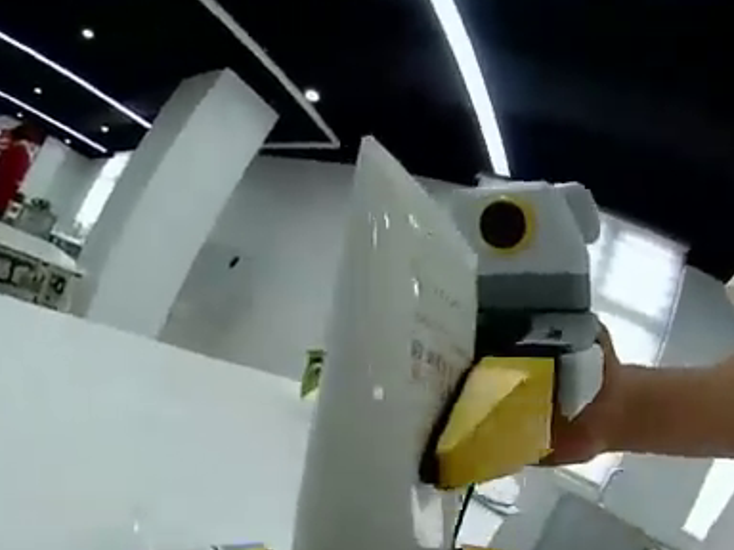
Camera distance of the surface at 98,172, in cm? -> 517.2 centimeters.
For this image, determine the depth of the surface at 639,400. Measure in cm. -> 21.3 centimeters.
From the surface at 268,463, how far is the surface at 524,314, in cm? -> 64.8 centimeters.
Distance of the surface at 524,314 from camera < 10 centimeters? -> No.
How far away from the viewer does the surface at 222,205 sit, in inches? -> 121.9 inches.
